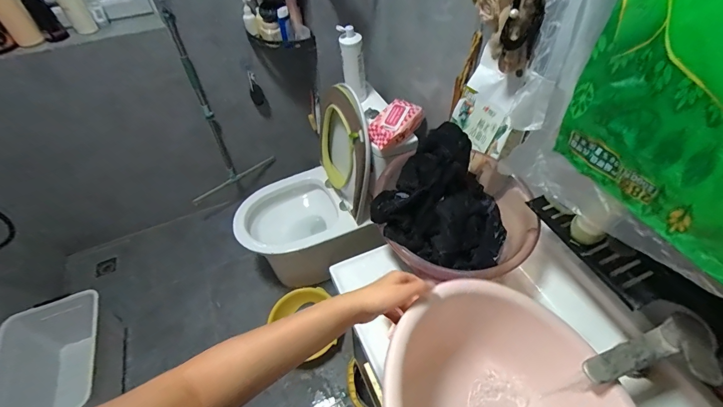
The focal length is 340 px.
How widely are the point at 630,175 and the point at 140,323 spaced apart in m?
1.75

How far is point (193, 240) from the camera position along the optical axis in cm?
179.5

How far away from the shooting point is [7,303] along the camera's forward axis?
127.0 centimetres

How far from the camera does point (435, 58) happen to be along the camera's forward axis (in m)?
1.20

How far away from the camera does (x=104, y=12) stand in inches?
47.20

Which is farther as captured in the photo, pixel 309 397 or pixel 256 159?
pixel 256 159

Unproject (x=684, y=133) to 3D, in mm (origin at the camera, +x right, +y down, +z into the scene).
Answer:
(341, -74, 362)

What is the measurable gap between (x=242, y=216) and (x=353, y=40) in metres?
0.77

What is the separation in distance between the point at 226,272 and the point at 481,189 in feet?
4.32

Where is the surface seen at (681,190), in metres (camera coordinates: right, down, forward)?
(0.358, -0.015, 0.384)

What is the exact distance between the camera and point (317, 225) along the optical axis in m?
1.58

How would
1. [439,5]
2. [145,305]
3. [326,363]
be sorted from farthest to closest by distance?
[145,305], [326,363], [439,5]

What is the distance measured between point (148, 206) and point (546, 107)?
72.99 inches

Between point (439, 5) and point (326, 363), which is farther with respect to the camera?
point (326, 363)

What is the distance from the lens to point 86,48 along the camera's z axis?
1200mm

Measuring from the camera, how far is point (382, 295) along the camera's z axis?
462mm

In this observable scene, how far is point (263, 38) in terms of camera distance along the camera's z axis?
1295 mm

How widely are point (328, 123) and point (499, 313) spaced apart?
0.92 metres

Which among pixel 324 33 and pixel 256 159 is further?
pixel 256 159

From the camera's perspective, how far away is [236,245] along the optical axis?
169.0 centimetres

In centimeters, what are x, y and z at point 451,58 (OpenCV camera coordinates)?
(31.6, -50.6, 120.2)

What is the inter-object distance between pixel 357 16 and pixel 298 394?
139.8cm

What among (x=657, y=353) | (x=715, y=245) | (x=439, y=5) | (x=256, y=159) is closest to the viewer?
(x=715, y=245)
